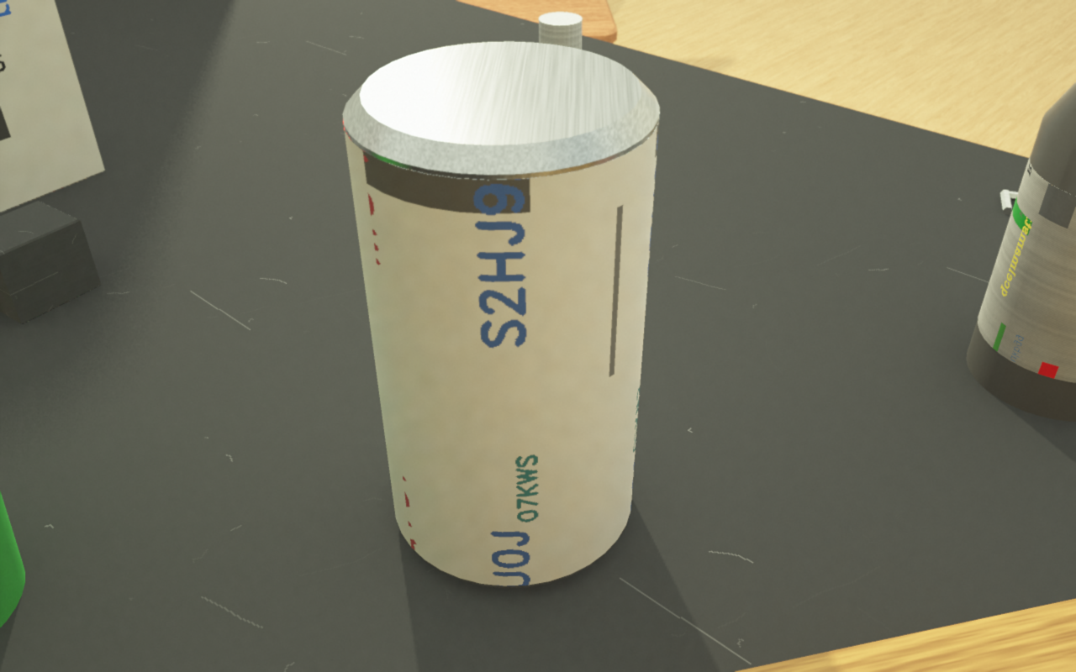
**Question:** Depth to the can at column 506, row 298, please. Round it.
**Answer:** 19 centimetres

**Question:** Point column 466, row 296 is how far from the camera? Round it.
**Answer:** 19 centimetres

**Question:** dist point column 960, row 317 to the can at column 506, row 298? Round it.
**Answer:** 22 centimetres

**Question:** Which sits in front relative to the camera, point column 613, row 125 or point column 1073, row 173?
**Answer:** point column 613, row 125

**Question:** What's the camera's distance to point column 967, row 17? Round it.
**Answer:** 344 centimetres

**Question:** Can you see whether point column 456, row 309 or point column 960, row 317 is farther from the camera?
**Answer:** point column 960, row 317

